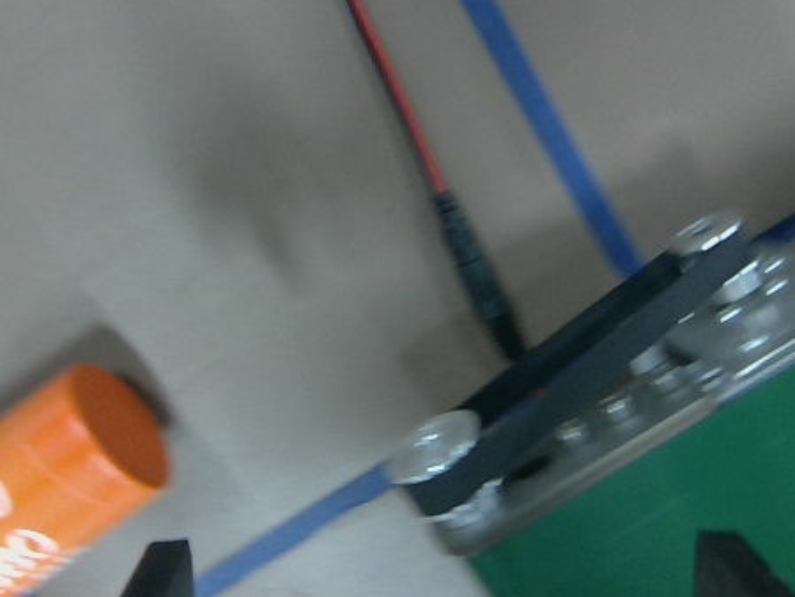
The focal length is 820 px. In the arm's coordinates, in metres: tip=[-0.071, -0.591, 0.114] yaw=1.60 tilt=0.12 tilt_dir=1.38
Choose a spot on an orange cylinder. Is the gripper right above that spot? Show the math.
Orange cylinder: pixel (43, 479)
Going straight down, the gripper lands at: (373, 384)
Gap right in the picture ≈ -0.098 m
Gap up in the picture ≈ -0.011 m
Picture right, in the arm's axes = (cos(yaw), sin(yaw)) = (cos(1.60), sin(1.60)) = (-0.029, 1.000)
Picture up, in the arm's axes = (-sin(yaw), cos(yaw)) = (-1.000, -0.029)
Move = gap right · picture right + gap up · picture up = -0.098 · (-0.029, 1.000) + (-0.011) · (-1.000, -0.029) = (0.014, -0.098) m
Target = tip + move = (-0.071, -0.591) + (0.014, -0.098) = (-0.057, -0.689) m
Length of the move = √(0.014² + (-0.098)²) = 0.099 m
Lined up (within 0.02 m)? 0.099 ≥ 0.02, so no
